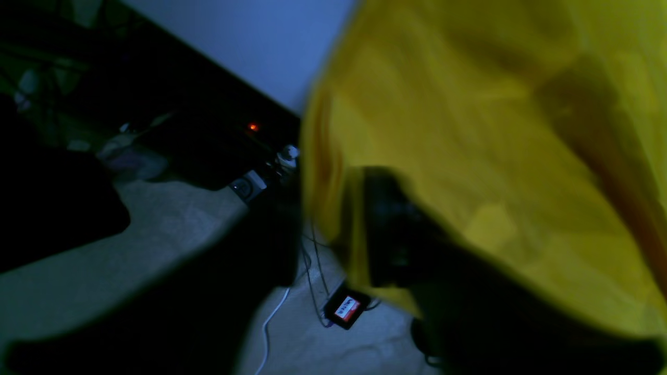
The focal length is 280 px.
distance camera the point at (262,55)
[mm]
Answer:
Maybe 124mm.
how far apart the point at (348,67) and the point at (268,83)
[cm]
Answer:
It comes to 3.6cm.
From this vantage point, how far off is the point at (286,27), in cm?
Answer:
About 12.2cm.
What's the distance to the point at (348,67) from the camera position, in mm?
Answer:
It's 122mm away.
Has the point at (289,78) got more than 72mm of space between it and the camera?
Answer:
Yes
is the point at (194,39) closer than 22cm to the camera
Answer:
Yes
